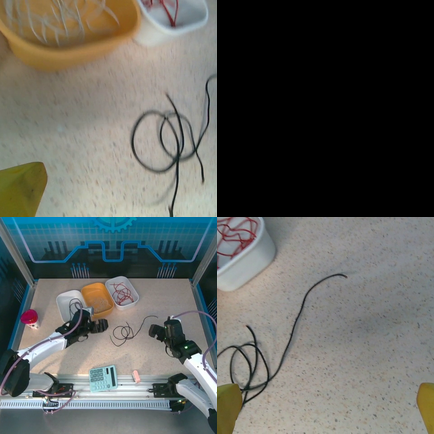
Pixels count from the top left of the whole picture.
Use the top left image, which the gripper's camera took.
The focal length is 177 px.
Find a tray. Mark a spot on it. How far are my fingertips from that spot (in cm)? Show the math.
Where the fingertips would meet: pixel (132, 172), depth ≈ 9.3 cm
Tray: pixel (75, 49), depth ≈ 17.2 cm
Forward = object depth - fingertip depth = 17.2 - 9.3 = 7.9 cm
Right of the fingertips ≈ -5.5 cm
Down from the fingertips ≈ -9.1 cm
Total distance = √(forward² + right² + down²) = √(7.9² + (-5.5)² + (-9.1)²) = 13.2 cm
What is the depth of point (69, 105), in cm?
22.1
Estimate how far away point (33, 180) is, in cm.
8.4
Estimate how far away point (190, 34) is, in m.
0.382
